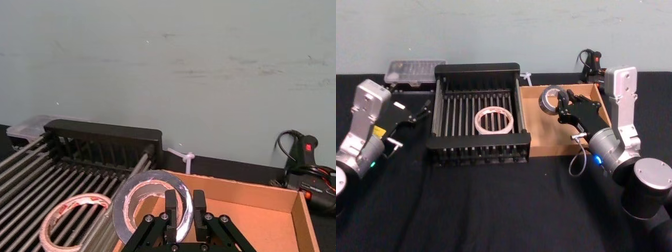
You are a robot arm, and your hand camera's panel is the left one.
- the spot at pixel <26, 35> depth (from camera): 47 cm
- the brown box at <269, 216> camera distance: 30 cm
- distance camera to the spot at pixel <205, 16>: 33 cm
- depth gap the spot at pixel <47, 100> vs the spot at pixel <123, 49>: 13 cm
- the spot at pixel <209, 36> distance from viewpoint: 34 cm
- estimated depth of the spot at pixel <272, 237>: 27 cm
